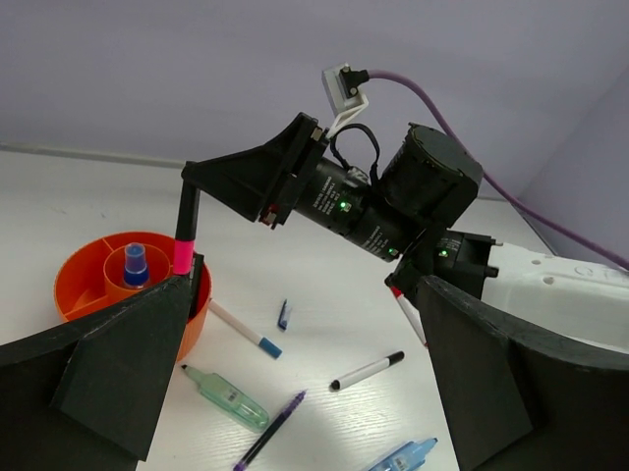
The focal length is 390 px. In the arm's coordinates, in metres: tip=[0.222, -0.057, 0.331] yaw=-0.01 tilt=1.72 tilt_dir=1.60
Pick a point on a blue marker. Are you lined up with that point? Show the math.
Blue marker: at (409, 456)
Spot straight below the gripper: below the picture
Error right in the picture ≈ 0.208 m
Error up in the picture ≈ 0.057 m
Picture right, in the arm's axes = (cos(yaw), sin(yaw)) = (cos(-0.01), sin(-0.01)) = (1.000, -0.010)
Picture up, in the arm's axes = (-sin(yaw), cos(yaw)) = (0.010, 1.000)
Move = error right × picture right + error up × picture up = 0.208 × (1.000, -0.010) + 0.057 × (0.010, 1.000) = (0.209, 0.055) m
Goal = tip + move = (0.222, -0.057) + (0.209, 0.055) = (0.431, -0.002) m
Length of the move = √(0.209² + 0.055²) = 0.216 m
Lined up (within 0.02 m)? 0.216 ≥ 0.02, so no
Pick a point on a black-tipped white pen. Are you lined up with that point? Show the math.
Black-tipped white pen: at (376, 367)
Spot straight below the gripper: below the picture
Error right in the picture ≈ 0.184 m
Error up in the picture ≈ 0.168 m
Picture right, in the arm's axes = (cos(yaw), sin(yaw)) = (cos(-0.01), sin(-0.01)) = (1.000, -0.010)
Picture up, in the arm's axes = (-sin(yaw), cos(yaw)) = (0.010, 1.000)
Move = error right × picture right + error up × picture up = 0.184 × (1.000, -0.010) + 0.168 × (0.010, 1.000) = (0.186, 0.166) m
Goal = tip + move = (0.222, -0.057) + (0.186, 0.166) = (0.408, 0.109) m
Length of the move = √(0.186² + 0.166²) = 0.249 m
Lined up (within 0.02 m)? 0.249 ≥ 0.02, so no
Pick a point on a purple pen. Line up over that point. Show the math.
Purple pen: at (285, 414)
Spot straight below the gripper: below the picture
Error right in the picture ≈ 0.063 m
Error up in the picture ≈ 0.091 m
Picture right, in the arm's axes = (cos(yaw), sin(yaw)) = (cos(-0.01), sin(-0.01)) = (1.000, -0.010)
Picture up, in the arm's axes = (-sin(yaw), cos(yaw)) = (0.010, 1.000)
Move = error right × picture right + error up × picture up = 0.063 × (1.000, -0.010) + 0.091 × (0.010, 1.000) = (0.064, 0.090) m
Goal = tip + move = (0.222, -0.057) + (0.064, 0.090) = (0.286, 0.033) m
Length of the move = √(0.064² + 0.090²) = 0.110 m
Lined up before the move (within 0.02 m)? 0.110 ≥ 0.02, so no
